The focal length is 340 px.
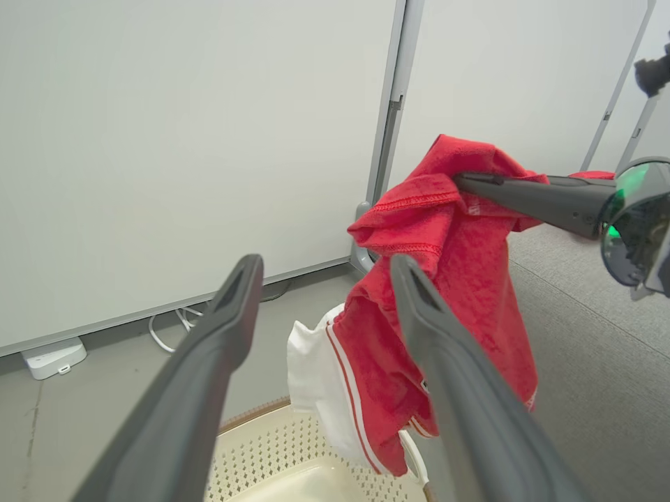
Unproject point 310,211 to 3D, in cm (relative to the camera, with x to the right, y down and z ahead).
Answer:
(-5.6, -9.3, 79.8)

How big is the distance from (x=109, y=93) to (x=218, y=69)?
0.167m

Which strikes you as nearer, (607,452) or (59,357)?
(607,452)

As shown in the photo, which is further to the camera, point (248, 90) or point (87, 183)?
point (248, 90)

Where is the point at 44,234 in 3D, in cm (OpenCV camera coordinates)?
(-46.5, -2.6, 53.4)

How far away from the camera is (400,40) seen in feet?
2.333

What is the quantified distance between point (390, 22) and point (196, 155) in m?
0.471

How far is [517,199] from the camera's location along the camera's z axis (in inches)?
6.89

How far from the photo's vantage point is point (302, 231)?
815 millimetres

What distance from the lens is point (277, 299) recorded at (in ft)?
2.913

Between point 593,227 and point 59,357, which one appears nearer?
point 593,227

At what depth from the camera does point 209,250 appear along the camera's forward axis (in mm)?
706

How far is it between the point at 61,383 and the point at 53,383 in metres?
0.016

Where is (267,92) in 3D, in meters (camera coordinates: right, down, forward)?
(-0.123, -0.291, 0.614)

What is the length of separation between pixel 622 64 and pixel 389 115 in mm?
1089

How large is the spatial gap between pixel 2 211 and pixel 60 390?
0.334 meters

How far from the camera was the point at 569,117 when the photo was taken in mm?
1175

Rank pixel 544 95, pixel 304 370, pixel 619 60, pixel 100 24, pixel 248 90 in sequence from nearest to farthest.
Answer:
pixel 304 370
pixel 100 24
pixel 248 90
pixel 544 95
pixel 619 60

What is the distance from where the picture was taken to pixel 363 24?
645mm

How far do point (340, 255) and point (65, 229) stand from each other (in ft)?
1.957

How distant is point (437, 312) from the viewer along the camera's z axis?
78 mm

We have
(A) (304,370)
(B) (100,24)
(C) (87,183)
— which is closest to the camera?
(A) (304,370)

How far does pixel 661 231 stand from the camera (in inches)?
4.88
